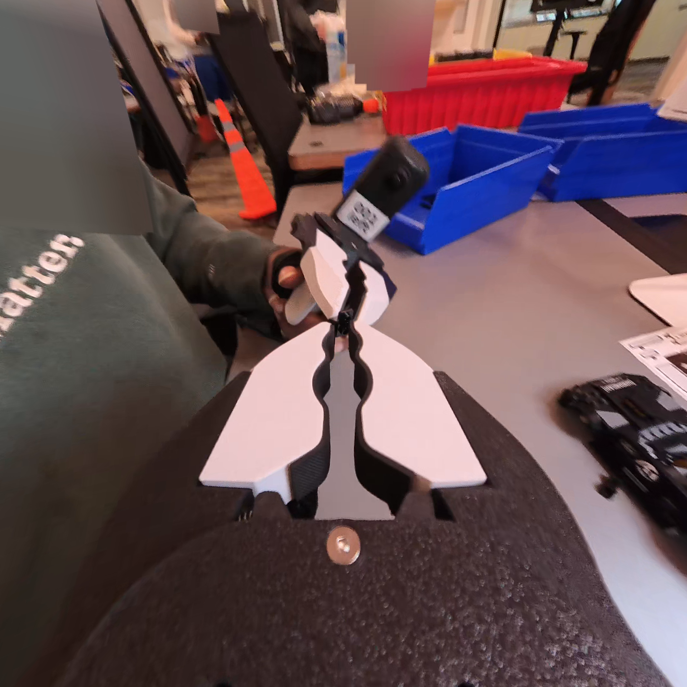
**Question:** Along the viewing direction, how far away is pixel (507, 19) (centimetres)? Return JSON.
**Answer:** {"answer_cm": 418.4}

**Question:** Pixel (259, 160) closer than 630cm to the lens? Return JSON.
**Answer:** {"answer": true}

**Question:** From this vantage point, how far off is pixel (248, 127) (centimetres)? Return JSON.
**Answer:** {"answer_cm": 412.9}

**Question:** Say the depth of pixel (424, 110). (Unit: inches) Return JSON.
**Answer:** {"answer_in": 26.1}

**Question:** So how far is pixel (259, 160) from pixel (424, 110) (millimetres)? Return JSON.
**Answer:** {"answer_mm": 3395}

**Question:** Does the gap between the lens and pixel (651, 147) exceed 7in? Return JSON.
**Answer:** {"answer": true}

